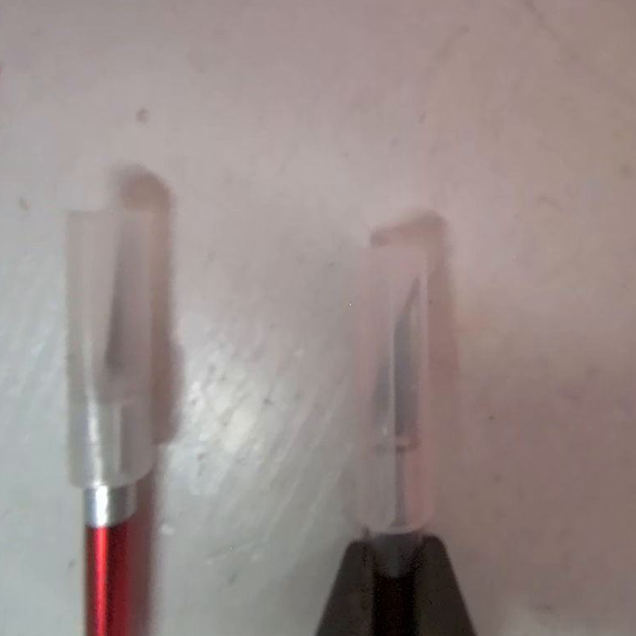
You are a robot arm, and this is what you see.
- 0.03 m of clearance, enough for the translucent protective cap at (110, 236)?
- Yes
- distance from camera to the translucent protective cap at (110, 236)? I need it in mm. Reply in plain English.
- The camera is separated from the translucent protective cap at (110, 236) by 91 mm.
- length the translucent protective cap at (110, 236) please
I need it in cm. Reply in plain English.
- The span of the translucent protective cap at (110, 236) along its longest direction is 4.4 cm.
